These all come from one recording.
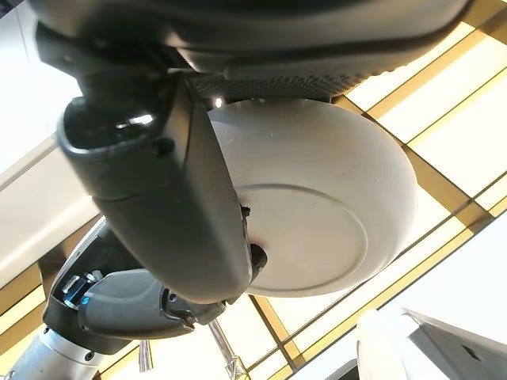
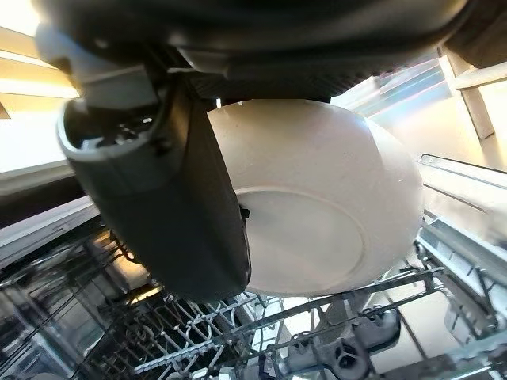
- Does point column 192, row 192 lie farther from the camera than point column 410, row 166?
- no
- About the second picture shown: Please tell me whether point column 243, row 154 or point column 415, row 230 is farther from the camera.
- point column 415, row 230
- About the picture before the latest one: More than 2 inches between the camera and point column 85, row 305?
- yes
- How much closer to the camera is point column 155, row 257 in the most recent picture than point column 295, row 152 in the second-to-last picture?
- 1.7 inches
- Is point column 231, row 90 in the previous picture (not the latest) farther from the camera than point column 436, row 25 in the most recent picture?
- yes
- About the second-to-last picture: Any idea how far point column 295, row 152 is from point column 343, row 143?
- roughly 0.8 inches
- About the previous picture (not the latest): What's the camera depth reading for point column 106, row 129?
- roughly 1.8 inches
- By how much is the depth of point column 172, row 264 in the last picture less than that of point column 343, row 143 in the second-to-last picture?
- 1.7 inches
